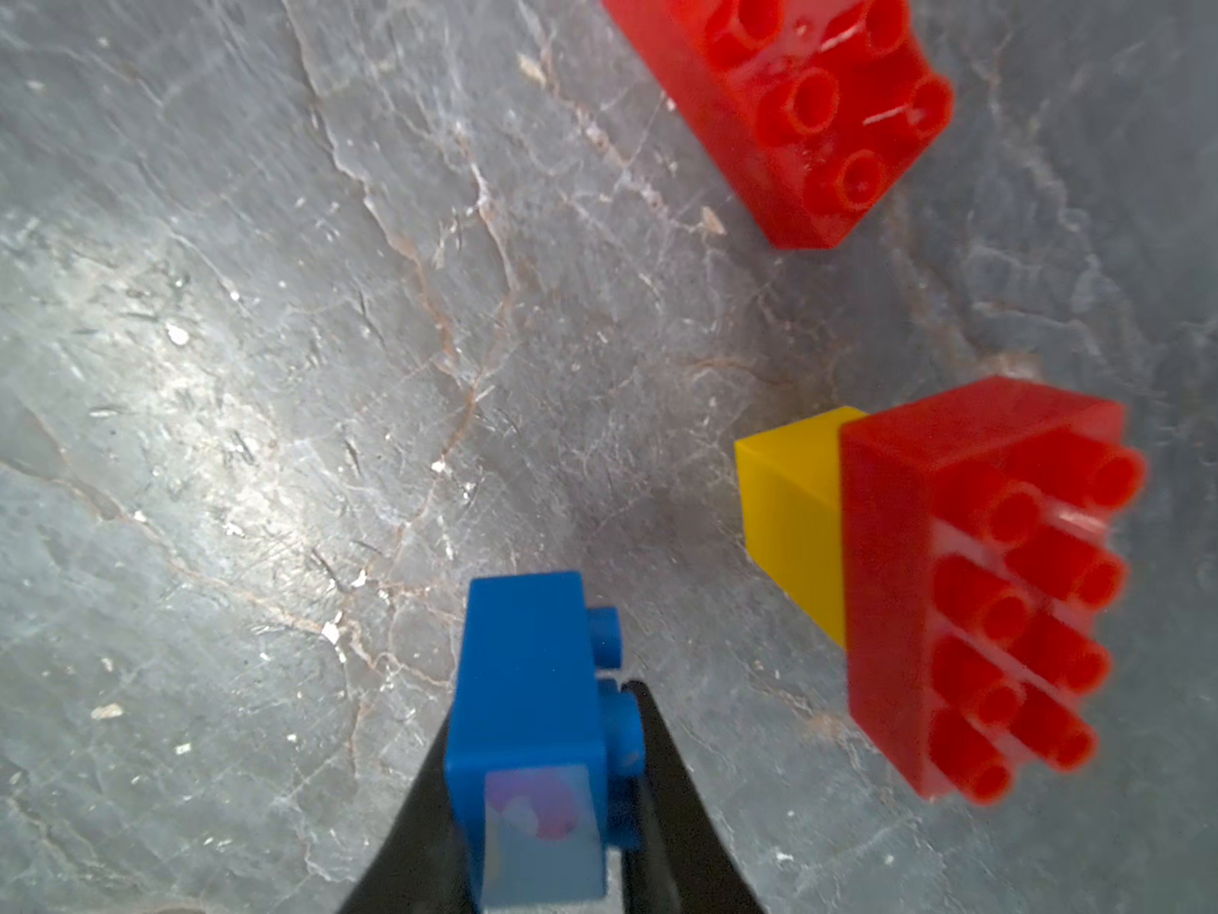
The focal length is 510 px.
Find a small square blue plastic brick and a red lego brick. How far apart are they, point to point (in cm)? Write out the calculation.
Small square blue plastic brick: at (546, 747), depth ≈ 6.4 cm
Red lego brick: at (811, 97), depth ≈ 8.9 cm
Gap across the image ≈ 10.3 cm
Depth gap = 8.9 - 6.4 = 2.5 cm
Total distance = √(gap across the image² + depth gap²) = √(10.3² + 2.5²) = 10.6 cm
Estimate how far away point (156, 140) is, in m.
0.09
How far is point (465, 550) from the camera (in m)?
0.13
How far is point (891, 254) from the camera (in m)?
0.12
